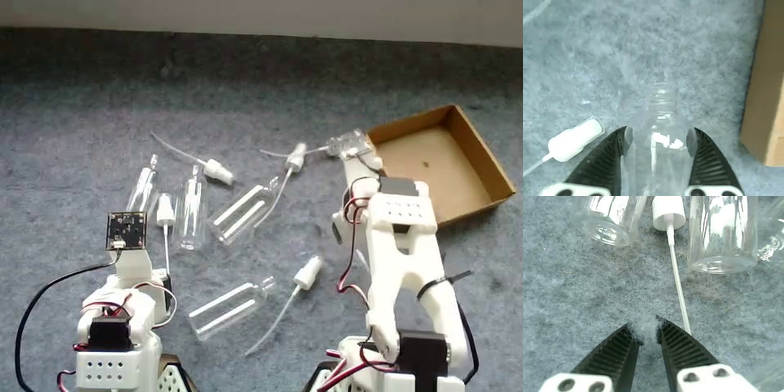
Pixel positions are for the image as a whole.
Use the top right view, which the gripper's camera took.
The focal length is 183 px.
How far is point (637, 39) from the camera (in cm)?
14.2
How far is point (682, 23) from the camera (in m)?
0.139
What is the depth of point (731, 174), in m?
0.085
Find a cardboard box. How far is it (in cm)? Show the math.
Location: (768, 82)
Endpoints: (761, 24), (761, 162)
Size in pixels = 162 - 24 = 138 px
Real size ≈ 10.2 cm
Distance = focal length × real size / size in pixels = 183 × 10.2 / 138 = 13.5 cm
